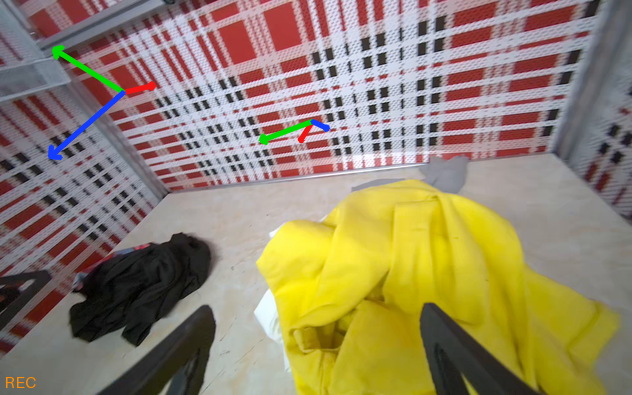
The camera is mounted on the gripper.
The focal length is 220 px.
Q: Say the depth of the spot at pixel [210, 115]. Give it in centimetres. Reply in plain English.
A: The z-distance from the camera to the spot at pixel [210, 115] is 64 cm.
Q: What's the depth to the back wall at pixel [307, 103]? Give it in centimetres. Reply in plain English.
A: The back wall at pixel [307, 103] is at a depth of 57 cm.
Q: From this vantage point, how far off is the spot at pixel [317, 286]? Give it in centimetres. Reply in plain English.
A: From the viewpoint of this photo, the spot at pixel [317, 286] is 28 cm away.
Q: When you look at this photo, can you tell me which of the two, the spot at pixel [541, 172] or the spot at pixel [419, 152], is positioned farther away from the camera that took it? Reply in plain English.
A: Given the spot at pixel [541, 172] and the spot at pixel [419, 152], the farther one from the lens is the spot at pixel [419, 152].
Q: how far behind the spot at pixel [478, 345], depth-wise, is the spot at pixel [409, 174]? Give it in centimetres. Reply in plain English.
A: The camera's distance to the spot at pixel [409, 174] is greater than its distance to the spot at pixel [478, 345] by 47 cm.
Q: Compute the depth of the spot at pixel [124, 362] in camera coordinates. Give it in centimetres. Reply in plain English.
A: From the lens, the spot at pixel [124, 362] is about 37 cm away.
